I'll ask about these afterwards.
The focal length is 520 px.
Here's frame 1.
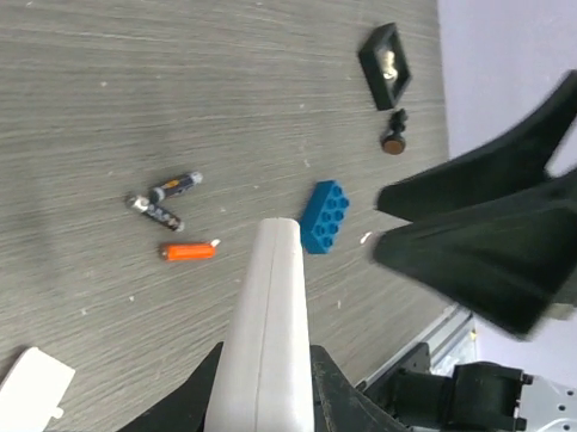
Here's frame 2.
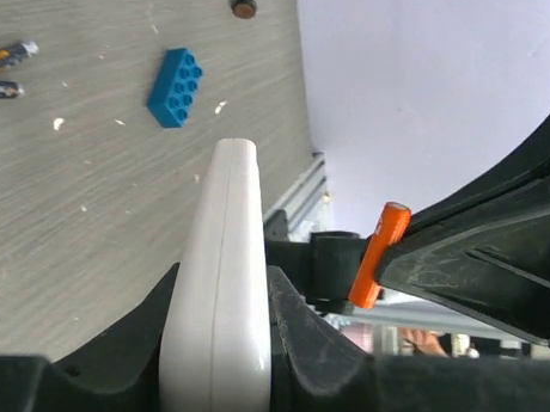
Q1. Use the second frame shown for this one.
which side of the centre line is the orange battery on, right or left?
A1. right

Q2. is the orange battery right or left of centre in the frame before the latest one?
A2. left

